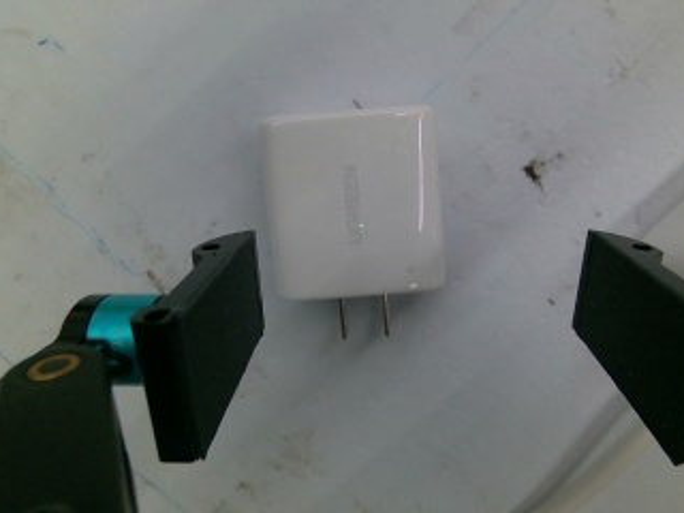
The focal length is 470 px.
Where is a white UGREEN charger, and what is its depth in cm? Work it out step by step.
Location: (351, 161)
Edge pixels: (347, 113), (360, 296)
Size in pixels = √((360 - 347)² + (296 - 113)²) = 183 px
Physical size ≈ 4.7 cm
Distance = focal length × physical size / size in pixels = 470 × 4.7 / 183 = 12.1 cm
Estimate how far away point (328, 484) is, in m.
0.162
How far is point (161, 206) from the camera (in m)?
0.146
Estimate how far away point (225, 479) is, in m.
0.161
